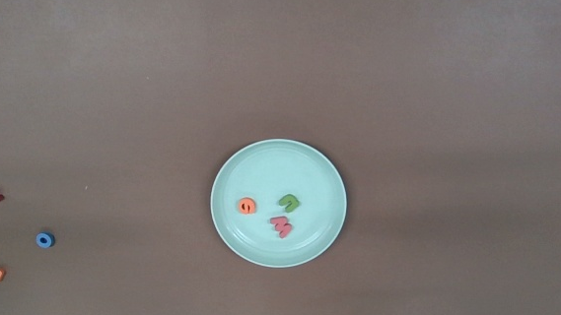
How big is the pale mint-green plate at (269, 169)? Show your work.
Physical size ≈ 19.9 cm
Edges: (211, 203), (346, 203)
Size in the image = 346 - 211 = 135 px
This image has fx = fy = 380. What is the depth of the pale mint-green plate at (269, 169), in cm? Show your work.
Depth = focal length × physical size / size in the image = 380 × 19.9 / 135 = 56.0 cm
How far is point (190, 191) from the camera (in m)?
0.58
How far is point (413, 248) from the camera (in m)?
0.60
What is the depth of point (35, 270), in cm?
63.3
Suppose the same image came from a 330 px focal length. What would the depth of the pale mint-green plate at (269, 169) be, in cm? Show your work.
Depth = focal length × physical size / size in the image = 330 × 19.9 / 135 = 48.6 cm
